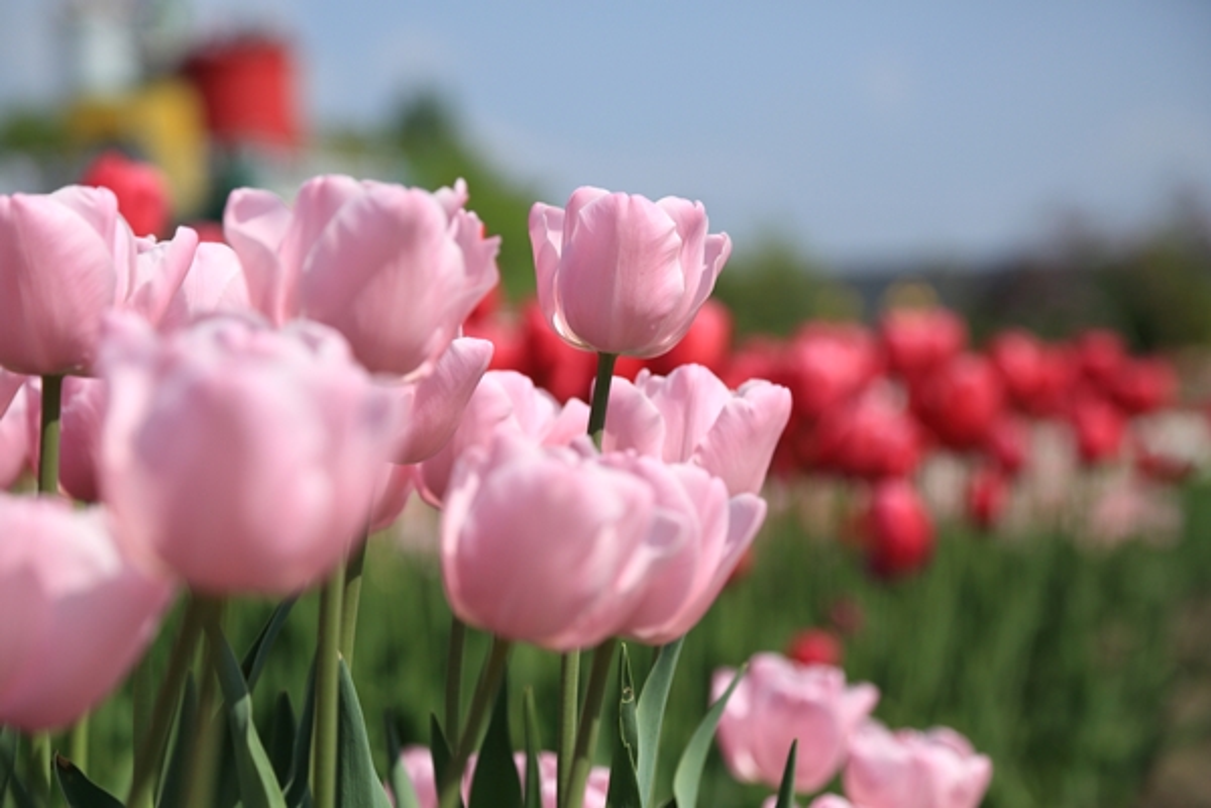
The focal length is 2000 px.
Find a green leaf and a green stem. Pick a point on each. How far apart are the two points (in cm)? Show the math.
Green leaf: pixel (265, 643), depth: about 57.8 cm
Green stem: pixel (45, 489), depth: about 53.6 cm
Offset in the image plane: about 6.9 cm
Depth offset = 57.8 - 53.6 = 4.2 cm
Distance = sqrt(offset in the image plane^2 + depth offset^2) = sqrt(6.9^2 + 4.2^2) = 8.1 cm
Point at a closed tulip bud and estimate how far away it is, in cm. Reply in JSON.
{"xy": [239, 451], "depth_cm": 39.7}
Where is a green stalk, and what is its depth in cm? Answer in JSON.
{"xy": [572, 657], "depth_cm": 57.3}
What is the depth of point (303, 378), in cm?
39.9
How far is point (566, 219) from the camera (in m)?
0.60
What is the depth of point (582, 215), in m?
0.59
